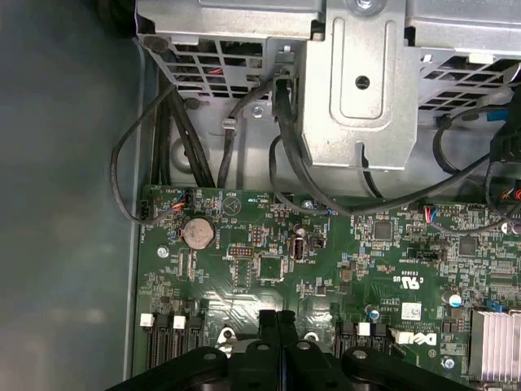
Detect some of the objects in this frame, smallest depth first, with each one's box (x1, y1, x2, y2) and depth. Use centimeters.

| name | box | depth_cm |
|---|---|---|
| silver metal bracket | [297, 0, 420, 169] | 13.7 |
| black cable | [274, 80, 488, 216] | 14.9 |
| black cable | [217, 79, 273, 188] | 19.6 |
| black cable | [432, 106, 506, 174] | 20.3 |
| silver heat sink | [470, 311, 521, 382] | 20.5 |
| black cable | [269, 135, 329, 215] | 20.8 |
| silver coin cell battery | [182, 217, 216, 250] | 20.9 |
| black memory slot | [156, 328, 167, 366] | 21.0 |
| green circuit board | [134, 186, 521, 384] | 21.5 |
| black cable | [361, 149, 383, 198] | 21.9 |
| black cable | [169, 90, 215, 187] | 22.0 |
| black cable | [167, 94, 206, 187] | 22.4 |
| silver metal bracket | [221, 117, 237, 132] | 22.6 |
| black cable | [160, 103, 172, 186] | 22.8 |

